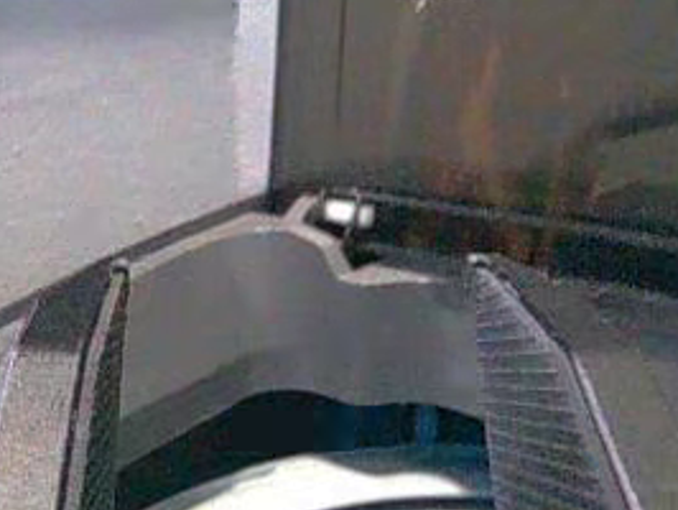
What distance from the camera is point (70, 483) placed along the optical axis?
0.076 meters

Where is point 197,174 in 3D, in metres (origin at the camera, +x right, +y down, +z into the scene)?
(-0.105, -0.060, 0.754)

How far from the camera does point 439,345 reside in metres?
0.511

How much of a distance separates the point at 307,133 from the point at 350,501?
19.0cm

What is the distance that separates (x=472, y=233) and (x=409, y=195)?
1.61 inches

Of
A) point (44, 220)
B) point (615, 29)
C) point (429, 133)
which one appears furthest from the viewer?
point (44, 220)

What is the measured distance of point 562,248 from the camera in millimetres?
485

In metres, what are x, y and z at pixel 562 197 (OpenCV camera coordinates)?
(0.102, -0.028, 0.495)

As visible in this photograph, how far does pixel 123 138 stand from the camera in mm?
681

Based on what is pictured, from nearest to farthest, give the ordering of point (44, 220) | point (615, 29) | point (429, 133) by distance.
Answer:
point (615, 29) < point (429, 133) < point (44, 220)

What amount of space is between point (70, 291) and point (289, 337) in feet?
1.427

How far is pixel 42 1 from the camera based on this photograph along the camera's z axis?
60.1 cm

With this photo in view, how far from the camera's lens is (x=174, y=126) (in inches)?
28.46

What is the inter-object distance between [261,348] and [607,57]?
0.706 ft

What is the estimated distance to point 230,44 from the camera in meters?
0.760

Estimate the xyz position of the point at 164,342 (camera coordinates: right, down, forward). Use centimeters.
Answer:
(-8.3, 4.1, 48.7)

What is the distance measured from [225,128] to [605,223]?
0.364m

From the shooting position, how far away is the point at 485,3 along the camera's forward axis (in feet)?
1.607

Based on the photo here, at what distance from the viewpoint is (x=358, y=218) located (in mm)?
529

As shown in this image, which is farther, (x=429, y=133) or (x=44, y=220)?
(x=44, y=220)

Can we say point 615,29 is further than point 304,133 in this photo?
No

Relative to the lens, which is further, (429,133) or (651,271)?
(429,133)
